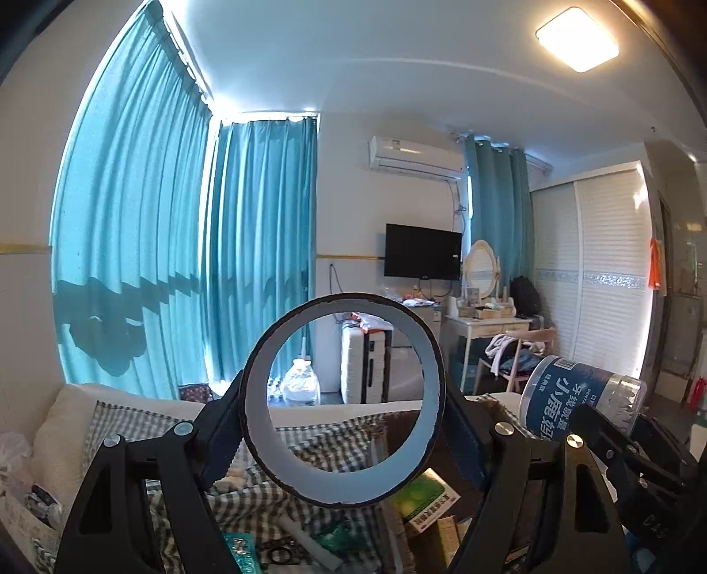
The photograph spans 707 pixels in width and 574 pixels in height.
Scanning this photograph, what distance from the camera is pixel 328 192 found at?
213.9 cm

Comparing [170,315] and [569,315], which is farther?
[569,315]

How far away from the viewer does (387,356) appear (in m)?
1.94

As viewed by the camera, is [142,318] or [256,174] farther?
[256,174]

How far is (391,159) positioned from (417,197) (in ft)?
1.38

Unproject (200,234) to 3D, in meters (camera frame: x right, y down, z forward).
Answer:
(-1.153, -0.557, 1.968)

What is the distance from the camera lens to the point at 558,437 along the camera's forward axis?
12.0 cm

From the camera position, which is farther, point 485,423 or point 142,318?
point 142,318

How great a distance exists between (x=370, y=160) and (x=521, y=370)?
2054mm

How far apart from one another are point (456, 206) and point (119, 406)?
105.98 inches

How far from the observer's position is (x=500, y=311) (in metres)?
2.16

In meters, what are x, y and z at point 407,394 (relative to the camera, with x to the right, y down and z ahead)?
(0.513, 0.726, 2.027)

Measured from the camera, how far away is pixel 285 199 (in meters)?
2.15

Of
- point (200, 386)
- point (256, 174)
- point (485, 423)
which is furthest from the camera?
point (256, 174)

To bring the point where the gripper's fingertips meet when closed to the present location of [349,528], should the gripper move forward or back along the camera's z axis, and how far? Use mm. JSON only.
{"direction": "forward", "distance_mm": 195}

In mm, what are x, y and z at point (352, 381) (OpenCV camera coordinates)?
(77, 570, 1919)

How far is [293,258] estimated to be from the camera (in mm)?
2221

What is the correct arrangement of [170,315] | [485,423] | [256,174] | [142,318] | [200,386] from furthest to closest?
[256,174], [200,386], [170,315], [142,318], [485,423]

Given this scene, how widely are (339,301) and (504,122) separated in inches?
111.80

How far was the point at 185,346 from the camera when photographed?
1768 mm

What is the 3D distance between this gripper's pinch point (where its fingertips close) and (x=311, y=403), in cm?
174.4

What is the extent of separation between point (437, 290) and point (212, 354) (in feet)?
6.79

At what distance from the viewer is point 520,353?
154.6cm

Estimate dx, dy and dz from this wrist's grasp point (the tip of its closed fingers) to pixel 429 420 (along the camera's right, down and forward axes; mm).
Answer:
(35, 12, -33)

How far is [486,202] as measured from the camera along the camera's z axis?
227.2cm

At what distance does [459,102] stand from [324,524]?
8.654 ft

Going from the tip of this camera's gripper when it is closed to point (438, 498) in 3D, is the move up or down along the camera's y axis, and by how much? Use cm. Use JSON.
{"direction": "down", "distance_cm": 25.7}
